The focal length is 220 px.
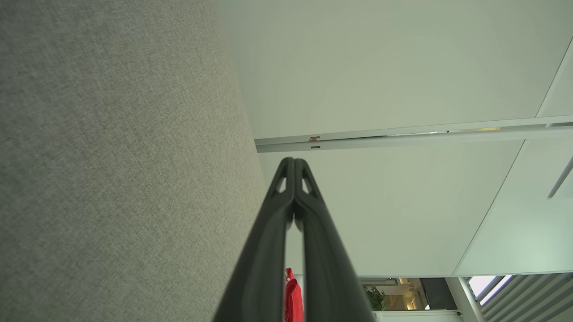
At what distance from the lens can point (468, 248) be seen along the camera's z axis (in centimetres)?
103.0

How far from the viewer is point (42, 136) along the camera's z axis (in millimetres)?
102

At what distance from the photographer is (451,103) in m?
0.622

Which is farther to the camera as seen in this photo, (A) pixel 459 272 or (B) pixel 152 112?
(A) pixel 459 272

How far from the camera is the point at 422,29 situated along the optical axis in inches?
21.68

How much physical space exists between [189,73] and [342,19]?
46.8cm

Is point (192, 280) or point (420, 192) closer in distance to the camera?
point (192, 280)

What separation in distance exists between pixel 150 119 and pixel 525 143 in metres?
1.045

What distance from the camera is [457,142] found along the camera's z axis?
71.5cm

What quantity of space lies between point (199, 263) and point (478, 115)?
810 mm

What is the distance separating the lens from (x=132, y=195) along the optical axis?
15.2 centimetres

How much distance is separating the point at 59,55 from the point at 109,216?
0.094 meters

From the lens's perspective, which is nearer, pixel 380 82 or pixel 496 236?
pixel 380 82

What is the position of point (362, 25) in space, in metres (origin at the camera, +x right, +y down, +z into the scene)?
(0.200, -0.344, 0.560)

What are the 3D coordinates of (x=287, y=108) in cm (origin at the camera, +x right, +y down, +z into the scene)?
(0.9, -15.6, 69.9)

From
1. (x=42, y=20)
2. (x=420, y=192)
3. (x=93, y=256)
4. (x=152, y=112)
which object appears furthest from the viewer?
(x=420, y=192)

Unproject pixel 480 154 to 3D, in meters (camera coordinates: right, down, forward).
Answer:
(0.665, -0.014, 0.730)

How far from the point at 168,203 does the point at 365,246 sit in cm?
110.3

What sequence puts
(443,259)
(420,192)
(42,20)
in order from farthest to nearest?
(443,259), (420,192), (42,20)

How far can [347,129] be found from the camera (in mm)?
729

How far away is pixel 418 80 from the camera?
0.598 metres

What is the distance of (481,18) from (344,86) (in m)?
0.354

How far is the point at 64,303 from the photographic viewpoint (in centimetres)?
11.0
